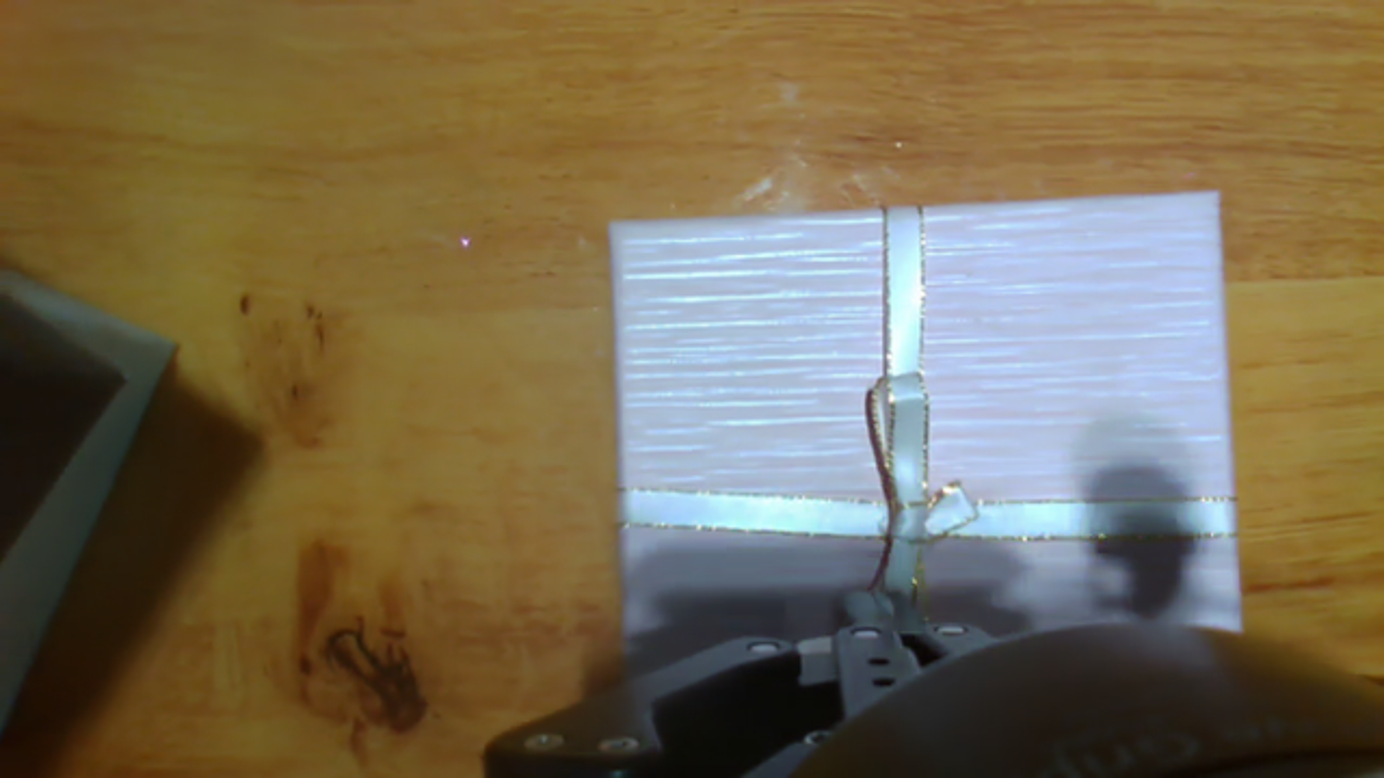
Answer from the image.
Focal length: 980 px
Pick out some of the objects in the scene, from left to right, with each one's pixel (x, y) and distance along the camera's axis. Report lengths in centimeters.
- gray box: [78, 381]; 19.6 cm
- white gift box: [1069, 357]; 23.8 cm

